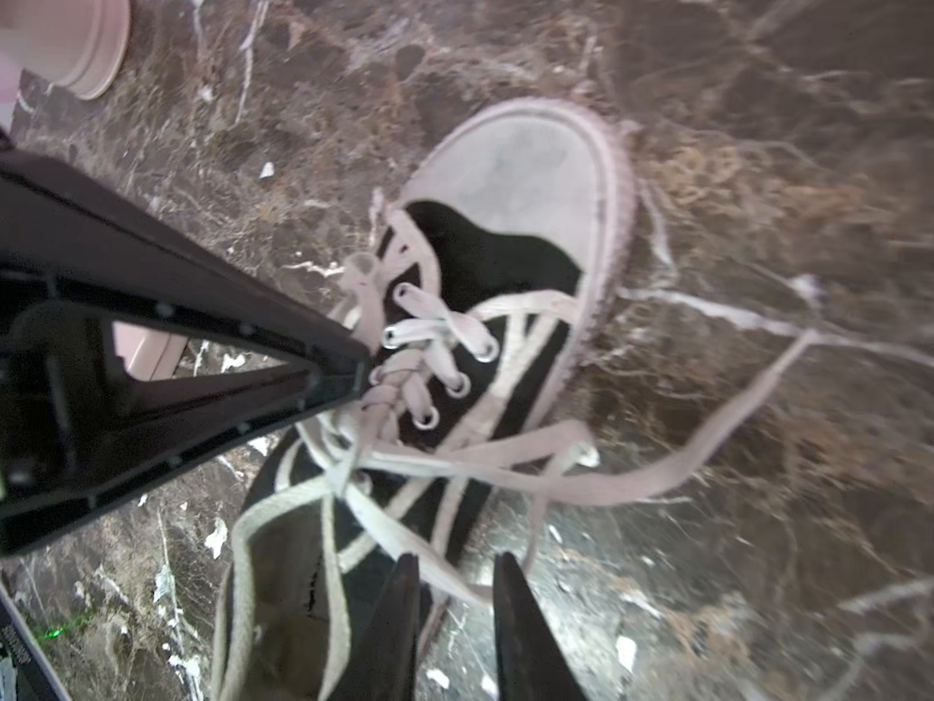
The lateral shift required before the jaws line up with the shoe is 8 millimetres to the right.
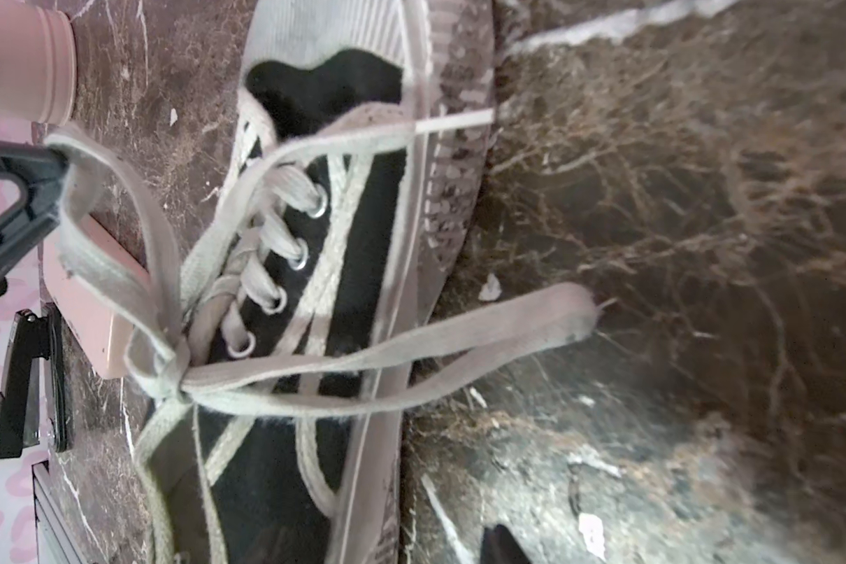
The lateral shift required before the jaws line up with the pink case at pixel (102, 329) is 182 millimetres to the left.
